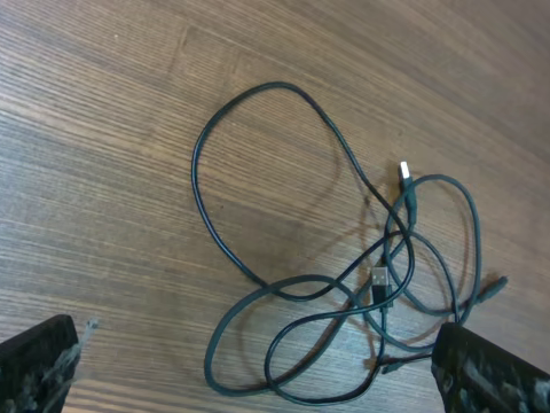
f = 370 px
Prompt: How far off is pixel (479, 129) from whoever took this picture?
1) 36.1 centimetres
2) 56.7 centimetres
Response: 1) 36.1 centimetres

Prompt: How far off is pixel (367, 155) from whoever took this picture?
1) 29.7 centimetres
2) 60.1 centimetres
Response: 1) 29.7 centimetres

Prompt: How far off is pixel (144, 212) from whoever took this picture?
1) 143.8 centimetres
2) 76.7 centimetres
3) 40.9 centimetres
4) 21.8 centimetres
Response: 4) 21.8 centimetres

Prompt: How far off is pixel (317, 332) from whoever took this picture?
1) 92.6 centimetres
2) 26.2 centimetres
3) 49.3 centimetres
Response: 2) 26.2 centimetres

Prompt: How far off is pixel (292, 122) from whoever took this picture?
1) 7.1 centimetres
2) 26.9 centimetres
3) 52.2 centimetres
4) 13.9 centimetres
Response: 2) 26.9 centimetres

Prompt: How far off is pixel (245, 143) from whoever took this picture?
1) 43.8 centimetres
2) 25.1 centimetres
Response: 2) 25.1 centimetres

